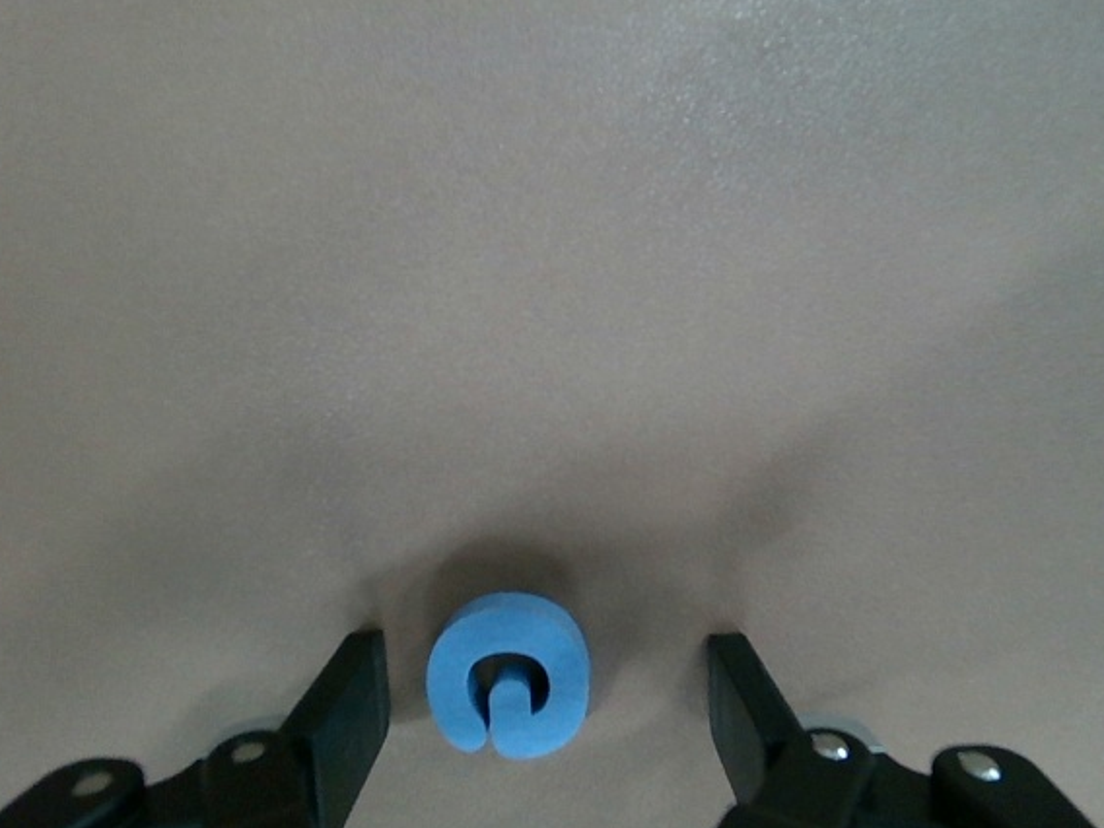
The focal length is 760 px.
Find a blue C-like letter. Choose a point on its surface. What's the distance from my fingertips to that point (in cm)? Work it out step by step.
Where the fingertips would meet: pixel (547, 661), depth: about 16.4 cm
Blue C-like letter: pixel (529, 724), depth: about 14.4 cm
Forward = object depth - fingertip depth = 14.4 - 16.4 = -2.0 cm
Right of the fingertips: about -0.2 cm
Down from the fingertips: about 0.5 cm
Straight-line distance = sqrt(forward^2 + right^2 + down^2) = sqrt((-2.0)^2 + (-0.2)^2 + 0.5^2) = 2.1 cm
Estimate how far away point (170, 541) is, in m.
0.151
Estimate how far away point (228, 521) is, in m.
0.149
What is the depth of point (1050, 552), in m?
0.143
